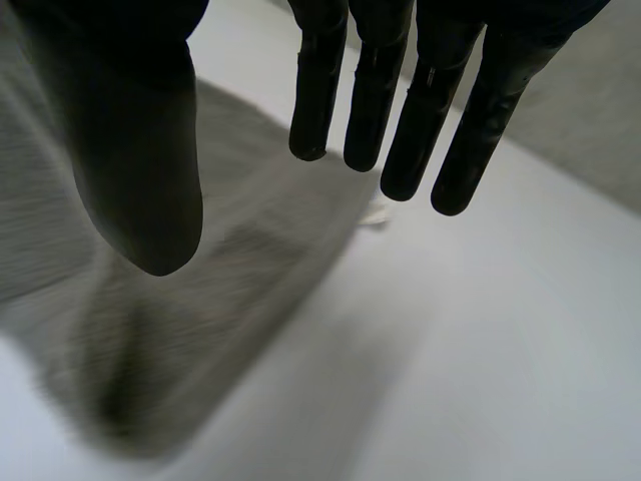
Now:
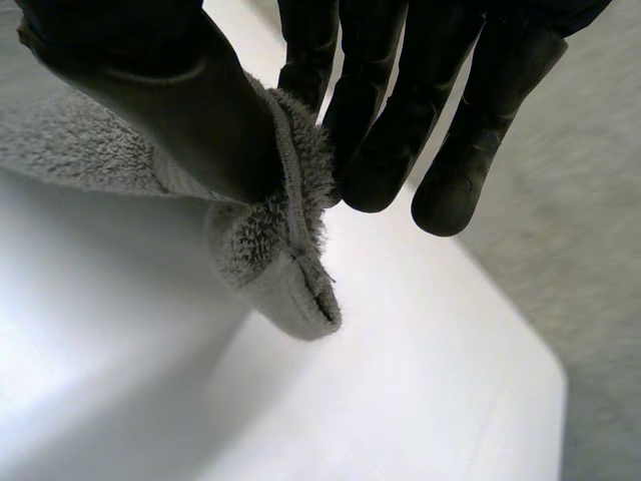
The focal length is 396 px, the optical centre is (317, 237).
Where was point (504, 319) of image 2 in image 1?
out of view
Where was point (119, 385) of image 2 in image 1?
[243, 413]
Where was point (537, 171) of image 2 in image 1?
out of view
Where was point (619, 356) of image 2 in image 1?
out of view
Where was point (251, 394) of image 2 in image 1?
[412, 397]
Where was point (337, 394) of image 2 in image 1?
[519, 379]
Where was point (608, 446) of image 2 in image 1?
out of view
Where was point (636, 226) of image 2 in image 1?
out of view
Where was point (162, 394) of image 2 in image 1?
[300, 416]
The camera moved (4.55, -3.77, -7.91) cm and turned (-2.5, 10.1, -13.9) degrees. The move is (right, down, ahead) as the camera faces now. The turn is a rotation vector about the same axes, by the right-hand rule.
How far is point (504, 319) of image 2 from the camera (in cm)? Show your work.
Same point in image 1: out of view, so can't triangulate
Depth by eye ≈ 69.1 cm
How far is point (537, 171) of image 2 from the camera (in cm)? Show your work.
Same point in image 1: out of view, so can't triangulate
Depth by eye ≈ 66.5 cm
